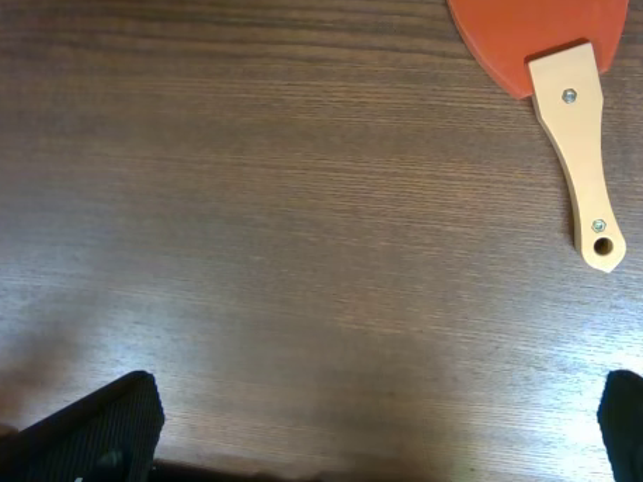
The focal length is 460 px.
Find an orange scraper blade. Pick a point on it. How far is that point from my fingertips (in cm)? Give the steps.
Where the fingertips would meet: at (372, 395), depth ≈ 9.5 cm
Orange scraper blade: at (525, 17), depth ≈ 25.3 cm
Ahead = object depth - fingertip depth = 25.3 - 9.5 = 15.8 cm
Right of the fingertips ≈ 8.5 cm
Down from the fingertips ≈ -15.2 cm
Straight-line distance = sqrt(ahead^2 + right^2 + down^2) = sqrt(15.8^2 + 8.5^2 + (-15.2)^2) = 23.5 cm
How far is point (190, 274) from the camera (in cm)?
33.1
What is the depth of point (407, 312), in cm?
31.0
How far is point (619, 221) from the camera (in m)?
0.276
